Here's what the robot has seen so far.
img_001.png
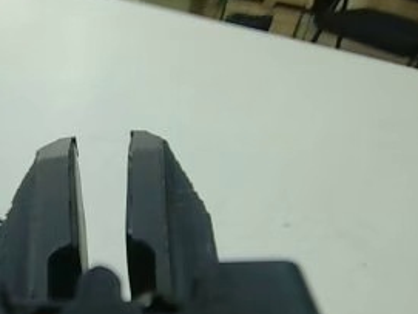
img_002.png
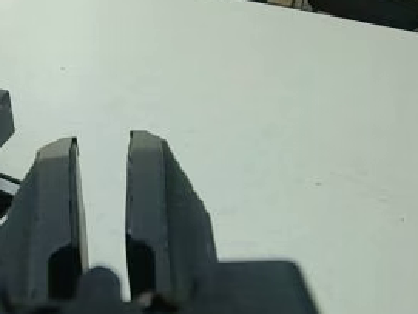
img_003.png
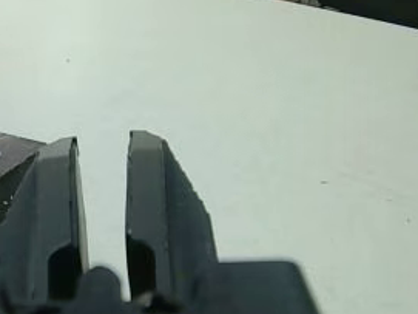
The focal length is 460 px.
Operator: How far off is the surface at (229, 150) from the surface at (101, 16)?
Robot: 28 cm
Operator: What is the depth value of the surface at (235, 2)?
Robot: 63 cm
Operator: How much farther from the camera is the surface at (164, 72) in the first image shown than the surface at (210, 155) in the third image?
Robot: 20 cm
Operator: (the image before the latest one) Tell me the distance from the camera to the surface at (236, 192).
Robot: 28 cm
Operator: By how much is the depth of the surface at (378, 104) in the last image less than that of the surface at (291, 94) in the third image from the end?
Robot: 9 cm
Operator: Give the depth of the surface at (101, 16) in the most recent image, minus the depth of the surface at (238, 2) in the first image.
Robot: -230 cm
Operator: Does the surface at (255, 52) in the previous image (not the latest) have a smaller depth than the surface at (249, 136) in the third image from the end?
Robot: no
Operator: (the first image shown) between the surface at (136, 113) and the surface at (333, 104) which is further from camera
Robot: the surface at (333, 104)
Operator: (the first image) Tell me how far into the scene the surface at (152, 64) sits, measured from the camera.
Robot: 51 cm
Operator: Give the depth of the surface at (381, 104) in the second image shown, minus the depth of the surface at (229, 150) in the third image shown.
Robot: 12 cm
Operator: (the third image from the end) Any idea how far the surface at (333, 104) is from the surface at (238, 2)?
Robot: 245 cm
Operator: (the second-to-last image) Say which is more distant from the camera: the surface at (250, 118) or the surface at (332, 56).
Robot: the surface at (332, 56)
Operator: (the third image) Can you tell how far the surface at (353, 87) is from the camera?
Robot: 44 cm
